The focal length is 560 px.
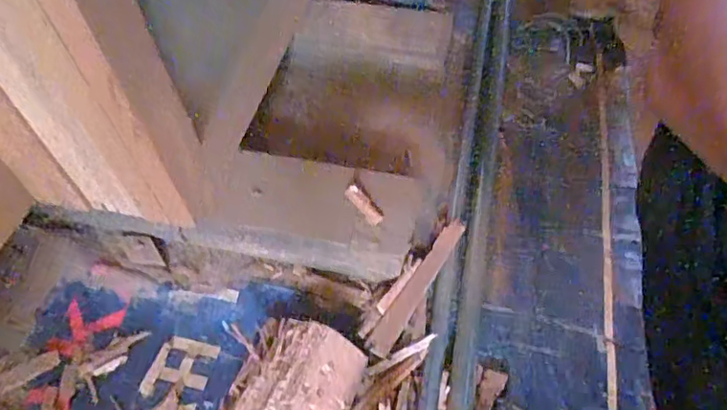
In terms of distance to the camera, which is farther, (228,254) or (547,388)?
(228,254)

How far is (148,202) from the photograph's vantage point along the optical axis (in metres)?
0.642

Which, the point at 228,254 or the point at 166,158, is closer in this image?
the point at 166,158

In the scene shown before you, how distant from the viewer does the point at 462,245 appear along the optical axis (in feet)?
2.236

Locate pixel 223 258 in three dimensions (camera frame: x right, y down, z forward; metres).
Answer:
(-0.172, 0.065, 0.690)

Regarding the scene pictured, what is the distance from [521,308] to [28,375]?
22.19 inches

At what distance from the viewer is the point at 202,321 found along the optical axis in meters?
0.664

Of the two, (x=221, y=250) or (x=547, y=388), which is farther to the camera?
(x=221, y=250)

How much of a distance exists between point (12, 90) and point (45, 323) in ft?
0.943

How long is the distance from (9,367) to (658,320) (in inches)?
26.52

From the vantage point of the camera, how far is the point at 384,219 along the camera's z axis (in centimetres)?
66.0

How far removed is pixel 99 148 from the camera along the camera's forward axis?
0.590m

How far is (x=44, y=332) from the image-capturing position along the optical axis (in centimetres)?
65.7

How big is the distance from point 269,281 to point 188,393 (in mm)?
152

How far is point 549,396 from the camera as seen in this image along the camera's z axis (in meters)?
0.590

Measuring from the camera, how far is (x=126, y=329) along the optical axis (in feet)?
2.176

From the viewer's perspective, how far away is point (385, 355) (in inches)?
24.39

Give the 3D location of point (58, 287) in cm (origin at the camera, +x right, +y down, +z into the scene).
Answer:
(-37.3, 10.1, 68.8)

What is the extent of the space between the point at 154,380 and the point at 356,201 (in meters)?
0.303

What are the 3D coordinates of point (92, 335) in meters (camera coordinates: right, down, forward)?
(-0.318, 0.153, 0.657)

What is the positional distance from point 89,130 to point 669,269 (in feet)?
1.847
